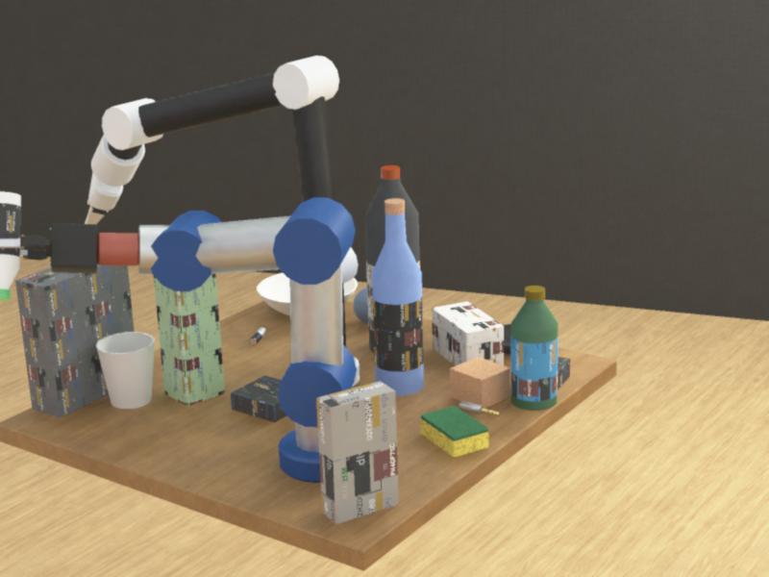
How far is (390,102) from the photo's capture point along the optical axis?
472.9cm

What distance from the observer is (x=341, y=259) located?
1.680m

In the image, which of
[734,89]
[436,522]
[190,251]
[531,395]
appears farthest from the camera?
[734,89]

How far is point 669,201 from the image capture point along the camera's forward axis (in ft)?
14.724

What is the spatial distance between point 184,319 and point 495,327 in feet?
1.618

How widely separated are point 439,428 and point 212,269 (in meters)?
0.387

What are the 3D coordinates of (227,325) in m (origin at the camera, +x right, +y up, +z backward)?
(-0.280, -0.066, -2.345)

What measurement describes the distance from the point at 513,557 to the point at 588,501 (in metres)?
0.337

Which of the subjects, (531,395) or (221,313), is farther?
(221,313)

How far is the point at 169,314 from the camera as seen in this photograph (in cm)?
199.5

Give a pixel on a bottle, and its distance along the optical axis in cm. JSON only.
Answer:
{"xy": [533, 354], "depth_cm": 194.1}

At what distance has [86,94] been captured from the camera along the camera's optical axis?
516.9 centimetres

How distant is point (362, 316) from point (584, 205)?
243.6 centimetres

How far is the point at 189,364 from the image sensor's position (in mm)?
2006

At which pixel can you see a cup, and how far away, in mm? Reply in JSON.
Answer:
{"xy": [128, 367], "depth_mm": 1988}

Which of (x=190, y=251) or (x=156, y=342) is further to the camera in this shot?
(x=156, y=342)

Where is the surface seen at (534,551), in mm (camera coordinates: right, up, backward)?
(358, -626, -3140)

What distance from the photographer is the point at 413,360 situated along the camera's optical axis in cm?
202.6

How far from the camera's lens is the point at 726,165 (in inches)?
172.47
